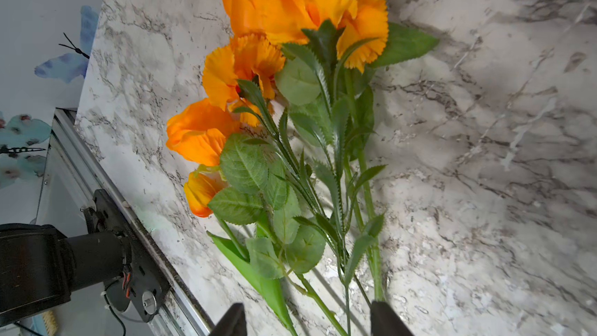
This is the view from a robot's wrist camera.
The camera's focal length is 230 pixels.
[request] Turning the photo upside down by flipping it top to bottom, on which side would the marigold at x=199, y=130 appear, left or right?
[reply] left
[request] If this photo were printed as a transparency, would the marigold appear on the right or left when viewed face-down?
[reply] right
